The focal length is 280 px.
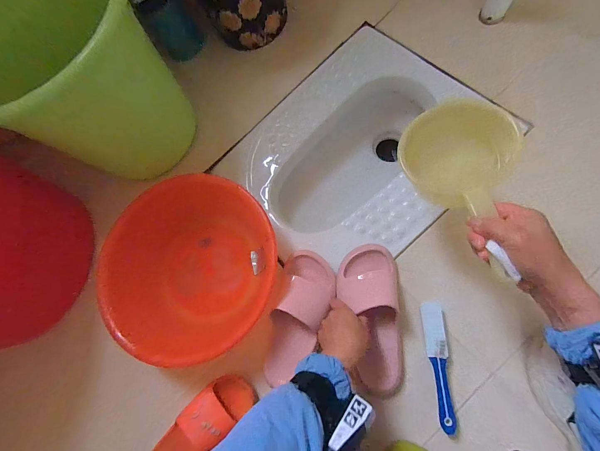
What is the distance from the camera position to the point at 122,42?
1.808 feet

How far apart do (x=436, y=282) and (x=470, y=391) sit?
183 millimetres

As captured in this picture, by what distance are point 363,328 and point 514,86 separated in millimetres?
676

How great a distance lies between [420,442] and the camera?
1.531 feet

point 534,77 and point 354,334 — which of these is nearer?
point 354,334

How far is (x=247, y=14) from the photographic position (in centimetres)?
64.0

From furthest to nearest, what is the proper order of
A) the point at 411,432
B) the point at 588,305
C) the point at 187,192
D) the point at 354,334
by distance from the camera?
the point at 187,192, the point at 411,432, the point at 354,334, the point at 588,305

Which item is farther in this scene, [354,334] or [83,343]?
[83,343]

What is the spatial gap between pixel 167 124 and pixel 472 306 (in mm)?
761

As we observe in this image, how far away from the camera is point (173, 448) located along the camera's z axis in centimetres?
47.8

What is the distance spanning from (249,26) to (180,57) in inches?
8.42

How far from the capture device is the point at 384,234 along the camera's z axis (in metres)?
0.558

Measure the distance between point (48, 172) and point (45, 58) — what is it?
0.986ft

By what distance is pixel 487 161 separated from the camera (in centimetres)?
40.8

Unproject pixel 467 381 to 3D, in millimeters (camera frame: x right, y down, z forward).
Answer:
(285, 265, 477)

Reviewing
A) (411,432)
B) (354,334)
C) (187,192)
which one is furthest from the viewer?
(187,192)

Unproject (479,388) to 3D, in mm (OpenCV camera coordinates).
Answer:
(300, 272, 469)

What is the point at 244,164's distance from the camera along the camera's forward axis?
0.694 m

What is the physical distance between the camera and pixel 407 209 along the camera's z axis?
0.559 metres

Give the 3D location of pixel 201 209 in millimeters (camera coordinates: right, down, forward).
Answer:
(-211, -34, 601)

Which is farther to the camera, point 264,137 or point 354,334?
point 264,137

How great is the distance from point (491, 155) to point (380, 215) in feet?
0.719

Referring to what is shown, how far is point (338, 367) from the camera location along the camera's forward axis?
35.8cm
